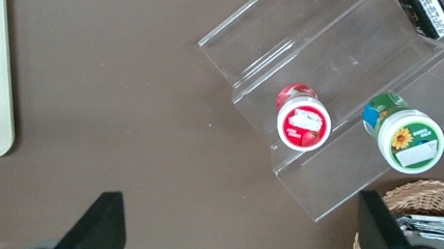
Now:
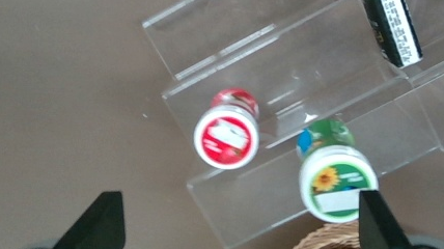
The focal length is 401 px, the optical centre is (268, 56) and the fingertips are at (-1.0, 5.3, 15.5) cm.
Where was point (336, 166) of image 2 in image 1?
[408, 126]
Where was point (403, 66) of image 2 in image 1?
[439, 38]
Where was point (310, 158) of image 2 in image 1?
[384, 124]
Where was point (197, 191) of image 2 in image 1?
[283, 175]
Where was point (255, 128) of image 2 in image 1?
[326, 111]
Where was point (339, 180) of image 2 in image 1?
[413, 137]
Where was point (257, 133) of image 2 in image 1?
[329, 115]
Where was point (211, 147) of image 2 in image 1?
[292, 134]
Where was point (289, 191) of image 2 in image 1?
[361, 161]
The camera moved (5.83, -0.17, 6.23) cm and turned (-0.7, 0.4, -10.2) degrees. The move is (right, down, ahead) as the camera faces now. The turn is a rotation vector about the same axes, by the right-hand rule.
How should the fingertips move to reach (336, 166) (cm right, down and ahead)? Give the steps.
In image 1: (408, 126)
Lens distortion: small
Corrected for the turn = (408, 126) rotated by (0.7, -0.4, 10.2) degrees = (390, 144)
Parallax in x = 390 - 336 = 54 px
Pixels from centre = 390 - 268 = 122 px
Depth = (focal length · move right - pixels from centre · move ahead) / parallax = (401 · 5.83 - 122 · 6.23) / 54 = (2337.83 - 760.06) / 54 = 1577.77 / 54 = 29.2 cm
Right of the camera = (x - centre x) · depth / focal length = (336 - 268) · 29.2 / 401 = 5.0 cm
Down from the camera = (y - centre y) · depth / focal length = (166 - 56) · 29.2 / 401 = 8.0 cm
From the fingertips = (right, down, depth) - fingertips = (5.0, 8.0, 29.2) - (-1.0, 5.3, 15.5) = (6.0, 2.7, 13.7) cm
Between the fingers? no
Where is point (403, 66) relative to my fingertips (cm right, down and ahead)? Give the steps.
In image 1: (439, 38)
Lens distortion: small
Corrected for the turn = (439, 38) rotated by (0.7, -0.4, 10.2) degrees = (437, 63)
Parallax in x = 437 - 403 = 34 px
Pixels from centre = 437 - 268 = 169 px
Depth = (focal length · move right - pixels from centre · move ahead) / parallax = (401 · 5.83 - 169 · 6.23) / 34 = (2337.83 - 1052.87) / 34 = 1284.96 / 34 = 37.8 cm
Right of the camera = (x - centre x) · depth / focal length = (403 - 268) · 37.8 / 401 = 12.7 cm
Down from the camera = (y - centre y) · depth / focal length = (66 - 56) · 37.8 / 401 = 0.9 cm
From the fingertips = (right, down, depth) - fingertips = (12.7, 0.9, 37.8) - (-1.0, 5.3, 15.5) = (13.7, -4.4, 22.3) cm
Between the fingers? no
